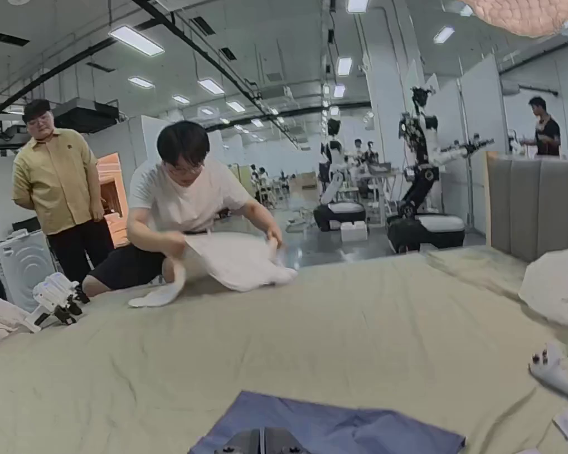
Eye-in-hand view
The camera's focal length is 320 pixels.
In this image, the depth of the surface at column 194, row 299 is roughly 100.3 centimetres.
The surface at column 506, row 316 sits 58.4 centimetres from the camera.
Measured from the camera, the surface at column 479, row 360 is 46.4 centimetres away.
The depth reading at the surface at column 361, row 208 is 416.8 centimetres.
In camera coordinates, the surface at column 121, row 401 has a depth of 48.1 centimetres.
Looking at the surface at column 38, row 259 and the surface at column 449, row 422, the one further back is the surface at column 38, row 259.
